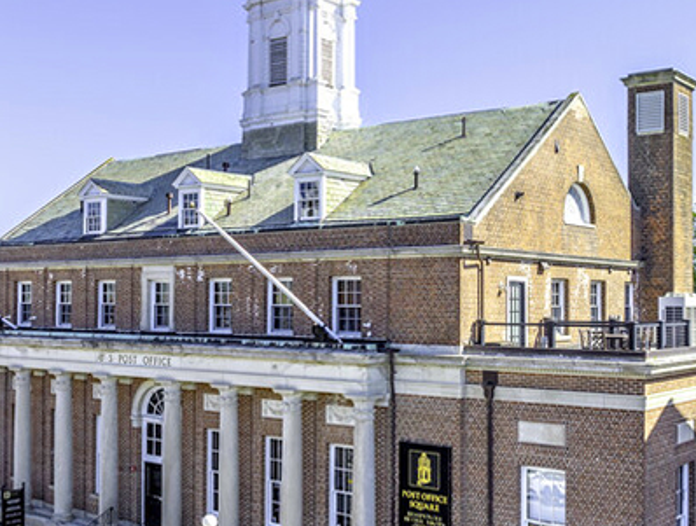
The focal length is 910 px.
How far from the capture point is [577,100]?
29.3 meters

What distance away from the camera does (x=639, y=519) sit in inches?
787

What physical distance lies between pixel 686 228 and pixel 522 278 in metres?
10.2

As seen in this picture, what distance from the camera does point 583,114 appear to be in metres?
29.6

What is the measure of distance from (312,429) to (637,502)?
9.33 m

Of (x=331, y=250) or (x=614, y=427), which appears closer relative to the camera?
(x=614, y=427)

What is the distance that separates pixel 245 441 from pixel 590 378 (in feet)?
36.5

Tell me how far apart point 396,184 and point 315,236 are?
125 inches

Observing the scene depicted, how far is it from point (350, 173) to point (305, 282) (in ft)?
12.9

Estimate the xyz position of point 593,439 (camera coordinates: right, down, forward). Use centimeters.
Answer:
(560, 403, 2076)

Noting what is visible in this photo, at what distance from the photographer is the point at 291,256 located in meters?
27.1

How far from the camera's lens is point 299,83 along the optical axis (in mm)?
34455

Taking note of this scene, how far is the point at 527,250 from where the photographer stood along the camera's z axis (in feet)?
85.9

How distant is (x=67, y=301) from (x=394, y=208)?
1514 centimetres

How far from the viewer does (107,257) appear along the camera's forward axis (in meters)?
32.6

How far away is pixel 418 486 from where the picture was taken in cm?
2334

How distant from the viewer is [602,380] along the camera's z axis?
67.5ft

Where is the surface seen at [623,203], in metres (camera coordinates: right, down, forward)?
(9.48, -2.05, 31.49)

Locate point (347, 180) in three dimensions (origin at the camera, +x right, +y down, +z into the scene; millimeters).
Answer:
(-30, -2564, 28417)

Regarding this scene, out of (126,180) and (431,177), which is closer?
(431,177)

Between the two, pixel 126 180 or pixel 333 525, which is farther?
pixel 126 180

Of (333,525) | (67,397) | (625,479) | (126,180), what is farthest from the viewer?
(126,180)

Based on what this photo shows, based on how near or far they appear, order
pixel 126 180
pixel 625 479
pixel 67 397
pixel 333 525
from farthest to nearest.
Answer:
pixel 126 180
pixel 67 397
pixel 333 525
pixel 625 479
